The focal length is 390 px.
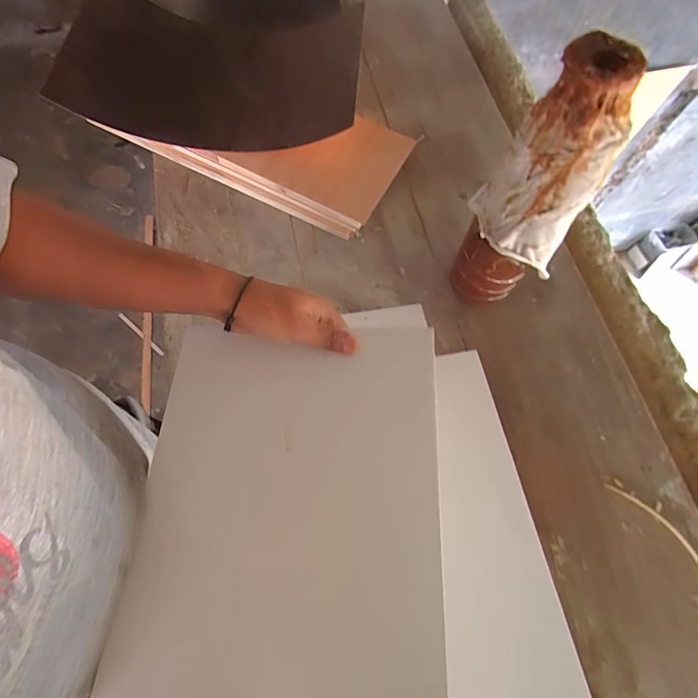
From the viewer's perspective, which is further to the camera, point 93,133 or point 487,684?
point 93,133

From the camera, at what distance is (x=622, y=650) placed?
1.344 feet

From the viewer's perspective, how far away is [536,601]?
14.78 inches

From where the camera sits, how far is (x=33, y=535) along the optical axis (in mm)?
207

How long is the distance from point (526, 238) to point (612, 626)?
42.4 centimetres

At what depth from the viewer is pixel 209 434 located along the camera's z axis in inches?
14.59

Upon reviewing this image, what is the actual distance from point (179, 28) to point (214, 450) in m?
0.665

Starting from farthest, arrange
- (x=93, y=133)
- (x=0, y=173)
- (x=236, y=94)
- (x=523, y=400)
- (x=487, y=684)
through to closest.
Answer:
(x=93, y=133) → (x=236, y=94) → (x=523, y=400) → (x=487, y=684) → (x=0, y=173)

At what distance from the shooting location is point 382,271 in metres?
0.571

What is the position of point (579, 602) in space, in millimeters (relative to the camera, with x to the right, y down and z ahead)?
(255, 280, 426)

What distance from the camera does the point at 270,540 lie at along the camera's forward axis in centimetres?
35.5

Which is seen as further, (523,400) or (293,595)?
(523,400)

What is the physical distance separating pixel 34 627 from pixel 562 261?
67.0 centimetres

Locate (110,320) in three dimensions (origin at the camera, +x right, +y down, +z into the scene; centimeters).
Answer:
(-81.9, -9.9, 132.7)

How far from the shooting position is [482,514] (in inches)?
16.65

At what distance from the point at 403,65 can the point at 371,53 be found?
0.065m

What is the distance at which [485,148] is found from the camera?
2.114 feet

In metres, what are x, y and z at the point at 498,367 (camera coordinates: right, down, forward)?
(0.200, 0.024, 0.514)

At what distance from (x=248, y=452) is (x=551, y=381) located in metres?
0.393

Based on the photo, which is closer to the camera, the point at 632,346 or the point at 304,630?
the point at 304,630

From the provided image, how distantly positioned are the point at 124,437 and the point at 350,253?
38.0 centimetres

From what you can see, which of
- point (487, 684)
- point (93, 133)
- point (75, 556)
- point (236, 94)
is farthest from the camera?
point (93, 133)

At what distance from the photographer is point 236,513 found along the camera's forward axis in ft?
1.177
